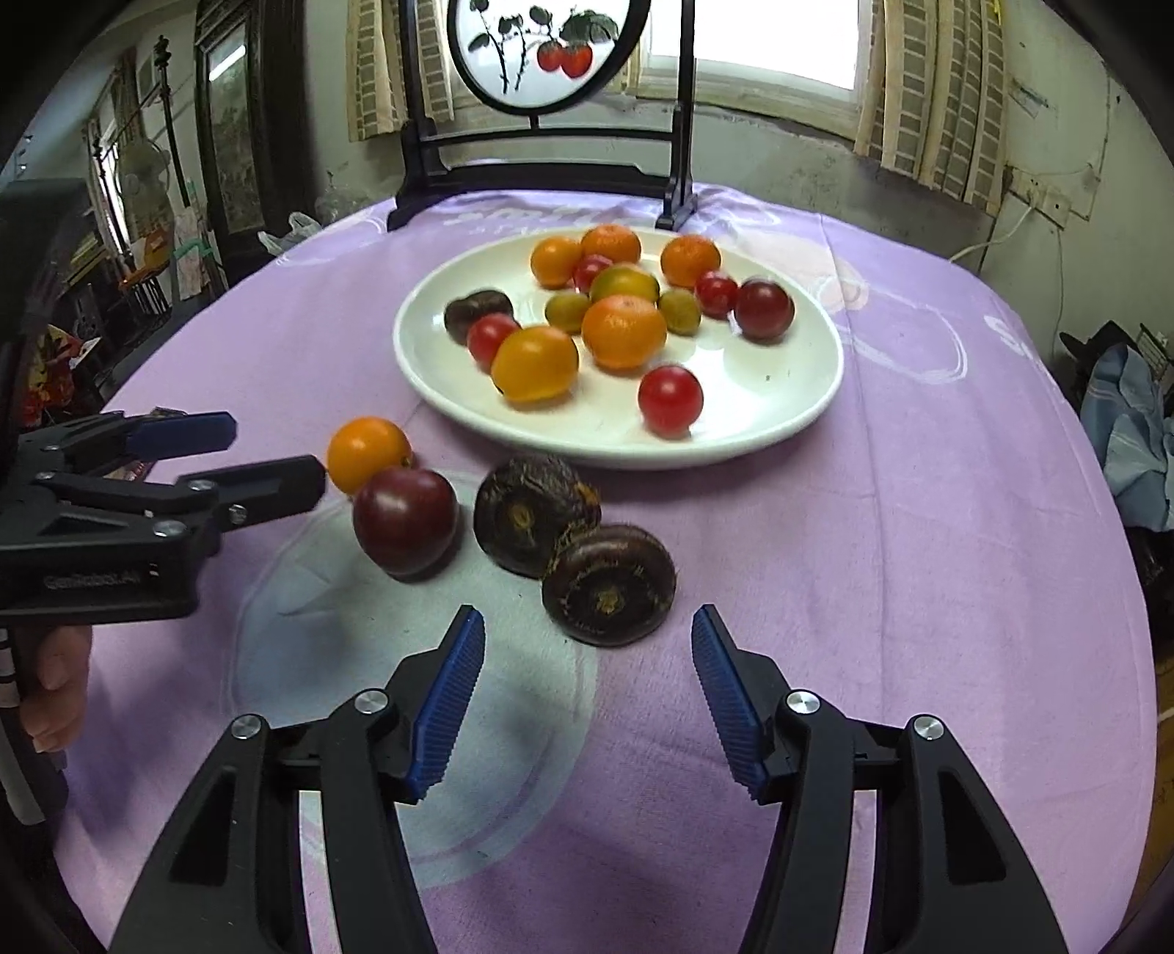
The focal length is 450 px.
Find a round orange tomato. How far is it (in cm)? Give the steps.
Location: (536, 365)
Edge pixels: (490, 371), (578, 356)
Span in the image = sqrt((578 - 490)^2 + (371 - 356)^2) = 89 px
Physical span ≈ 4.2 cm
Depth = focal length * physical span / span in the image = 450 * 4.2 / 89 = 21.2 cm
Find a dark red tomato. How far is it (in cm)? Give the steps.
Location: (670, 395)
Edge pixels: (658, 367), (684, 433)
Span in the image = sqrt((684 - 658)^2 + (433 - 367)^2) = 71 px
Physical span ≈ 3.1 cm
Depth = focal length * physical span / span in the image = 450 * 3.1 / 71 = 19.6 cm
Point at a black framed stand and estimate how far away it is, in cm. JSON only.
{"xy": [430, 180], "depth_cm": 46.7}
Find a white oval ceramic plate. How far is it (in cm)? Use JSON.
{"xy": [764, 392], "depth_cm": 22.7}
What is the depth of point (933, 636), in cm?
14.1
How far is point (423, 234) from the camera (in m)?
0.402
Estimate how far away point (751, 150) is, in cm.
75.0
